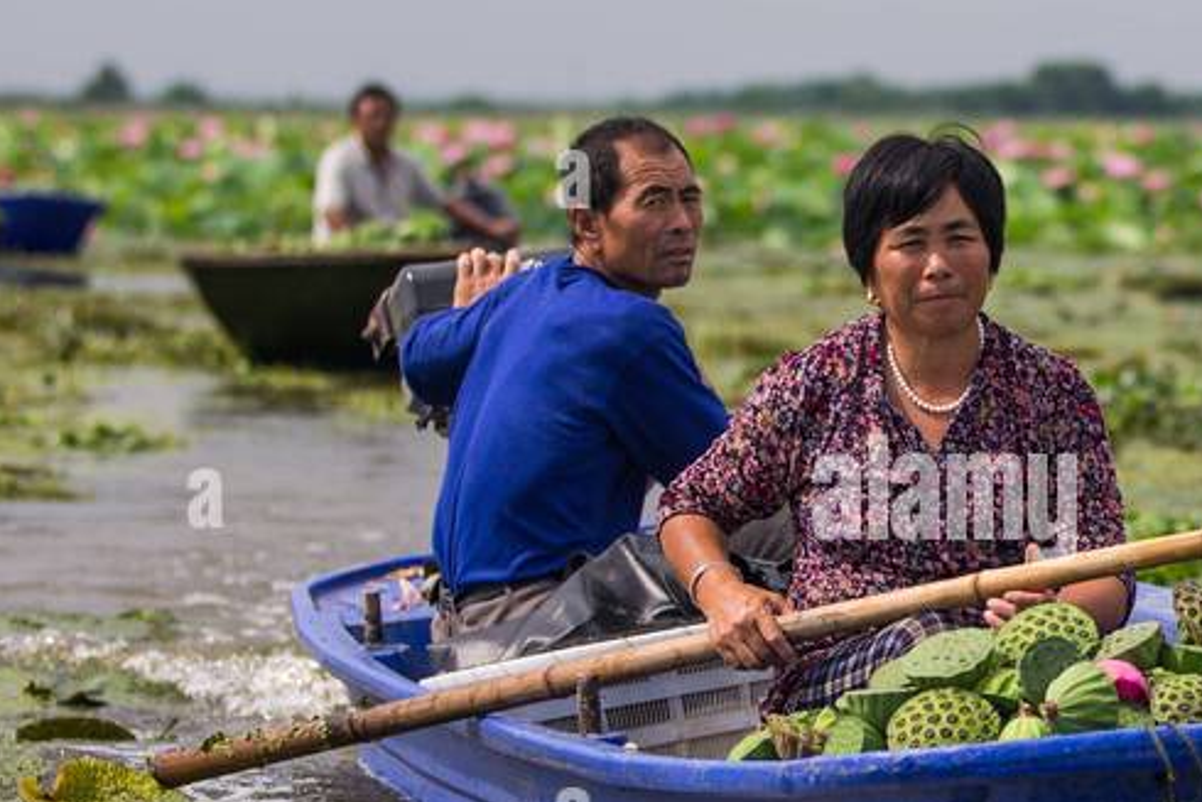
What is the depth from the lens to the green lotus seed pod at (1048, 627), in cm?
630.1
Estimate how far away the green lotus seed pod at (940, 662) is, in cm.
627.0
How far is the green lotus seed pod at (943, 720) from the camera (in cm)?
619.9
